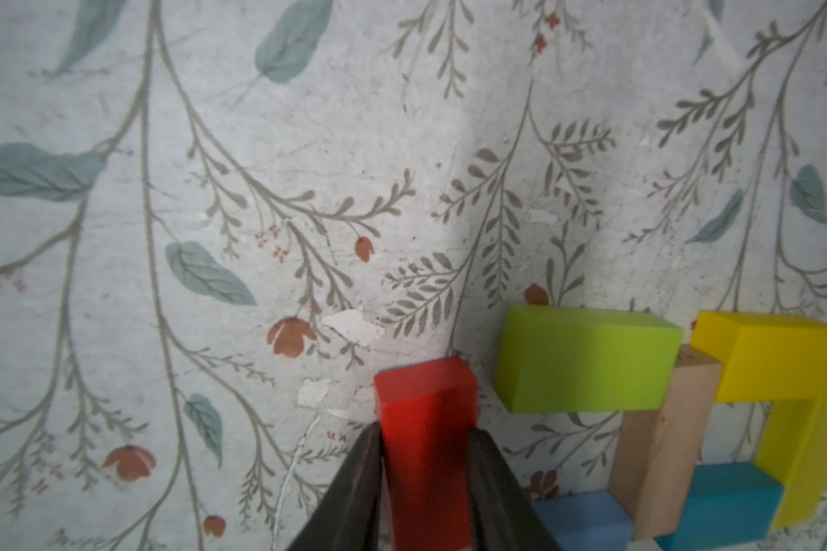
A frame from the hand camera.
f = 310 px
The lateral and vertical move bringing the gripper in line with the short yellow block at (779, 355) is 14 cm right and 1 cm up.
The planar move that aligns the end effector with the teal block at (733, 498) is 13 cm right and 6 cm down.
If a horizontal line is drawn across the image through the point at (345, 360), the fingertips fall below it.
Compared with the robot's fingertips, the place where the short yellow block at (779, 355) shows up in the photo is higher.
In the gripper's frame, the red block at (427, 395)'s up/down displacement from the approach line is 2 cm up.
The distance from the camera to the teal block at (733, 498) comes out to 14 cm.
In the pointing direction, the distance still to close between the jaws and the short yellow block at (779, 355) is 3 cm.
